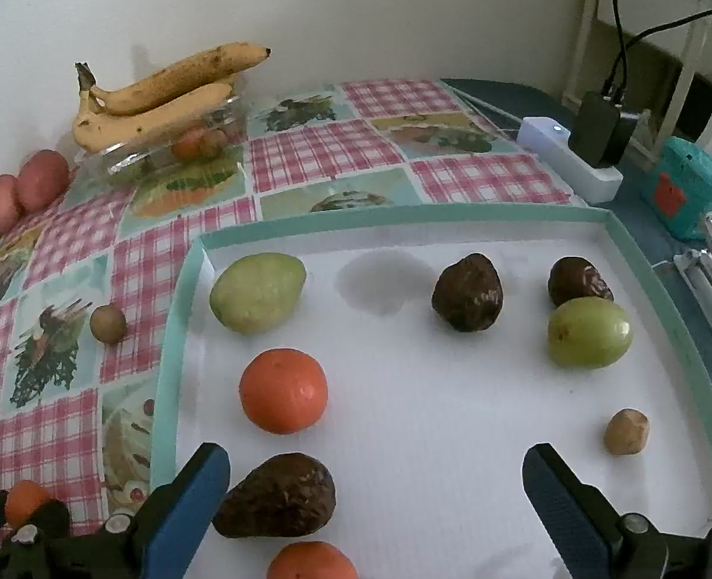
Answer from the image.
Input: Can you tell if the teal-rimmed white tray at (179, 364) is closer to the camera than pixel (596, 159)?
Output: Yes.
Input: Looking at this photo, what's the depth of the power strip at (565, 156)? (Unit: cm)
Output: About 29.0 cm.
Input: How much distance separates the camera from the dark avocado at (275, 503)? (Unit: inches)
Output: About 4.6 in.
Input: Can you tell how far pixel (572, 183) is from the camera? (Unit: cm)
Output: About 29.2 cm.
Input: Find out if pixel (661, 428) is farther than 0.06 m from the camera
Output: Yes.
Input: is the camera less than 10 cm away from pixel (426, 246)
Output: No.
